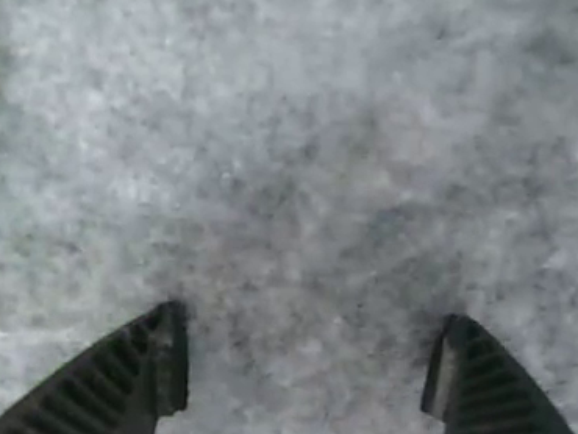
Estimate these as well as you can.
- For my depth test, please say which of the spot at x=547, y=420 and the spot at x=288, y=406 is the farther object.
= spot at x=288, y=406
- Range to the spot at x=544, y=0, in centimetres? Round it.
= 11
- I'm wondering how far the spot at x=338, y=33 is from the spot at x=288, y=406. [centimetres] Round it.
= 6
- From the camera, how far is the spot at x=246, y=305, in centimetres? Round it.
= 12
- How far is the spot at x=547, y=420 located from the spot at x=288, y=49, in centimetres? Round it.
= 6
